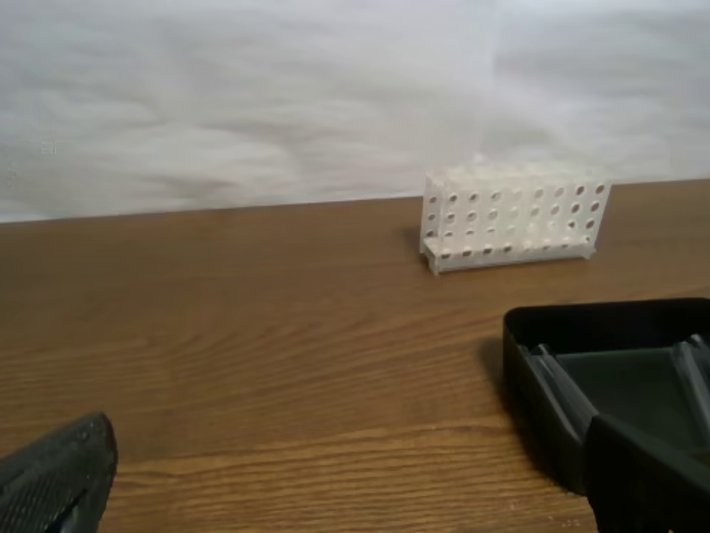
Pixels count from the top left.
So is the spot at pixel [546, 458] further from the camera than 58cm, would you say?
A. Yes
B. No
B
